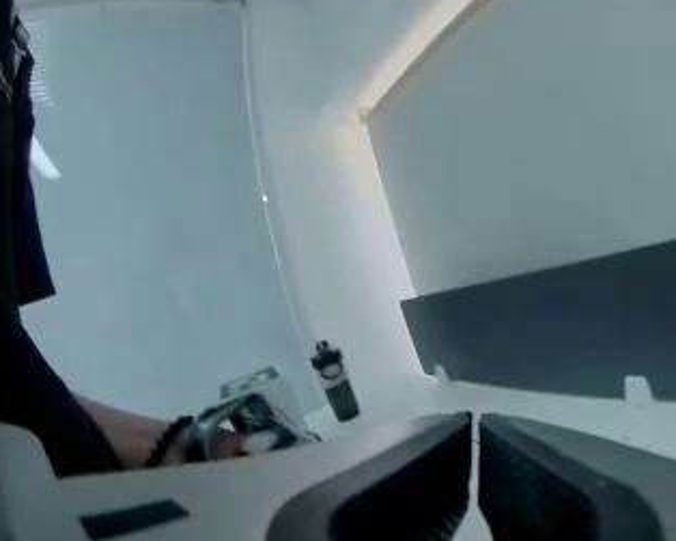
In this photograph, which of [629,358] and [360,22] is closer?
[629,358]

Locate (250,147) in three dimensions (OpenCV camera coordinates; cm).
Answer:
(-30.5, -39.5, 110.6)

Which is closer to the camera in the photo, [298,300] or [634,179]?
[634,179]

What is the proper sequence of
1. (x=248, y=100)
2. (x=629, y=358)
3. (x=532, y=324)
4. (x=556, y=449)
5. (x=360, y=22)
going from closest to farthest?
(x=556, y=449)
(x=629, y=358)
(x=532, y=324)
(x=360, y=22)
(x=248, y=100)

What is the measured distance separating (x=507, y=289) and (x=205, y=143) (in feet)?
3.36

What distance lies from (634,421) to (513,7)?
2.680ft

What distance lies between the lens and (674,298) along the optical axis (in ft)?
0.83

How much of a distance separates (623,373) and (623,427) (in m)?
0.08

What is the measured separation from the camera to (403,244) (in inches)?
41.96

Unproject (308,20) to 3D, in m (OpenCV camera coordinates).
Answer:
(-0.194, -0.975, 1.168)

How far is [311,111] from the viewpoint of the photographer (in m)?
1.13

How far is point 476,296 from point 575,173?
0.31 m

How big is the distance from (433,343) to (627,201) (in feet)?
1.86

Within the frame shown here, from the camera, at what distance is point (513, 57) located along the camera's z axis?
0.52 metres

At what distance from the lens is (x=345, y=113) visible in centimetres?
113.6

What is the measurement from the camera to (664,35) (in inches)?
9.84

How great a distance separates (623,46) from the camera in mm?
314

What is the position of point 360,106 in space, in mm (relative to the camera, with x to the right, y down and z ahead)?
(49, -571, 1097)

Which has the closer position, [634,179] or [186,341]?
[634,179]

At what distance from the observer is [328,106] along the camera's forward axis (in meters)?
1.11

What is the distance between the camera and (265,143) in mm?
1085

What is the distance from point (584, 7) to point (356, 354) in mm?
1067

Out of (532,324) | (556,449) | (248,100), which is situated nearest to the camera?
(556,449)
